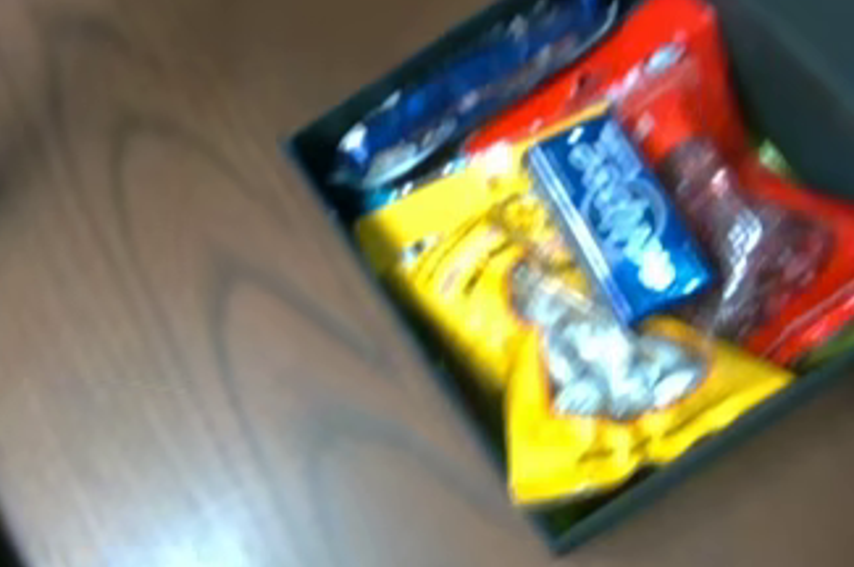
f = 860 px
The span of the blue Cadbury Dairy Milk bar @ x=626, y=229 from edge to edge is 4 centimetres.
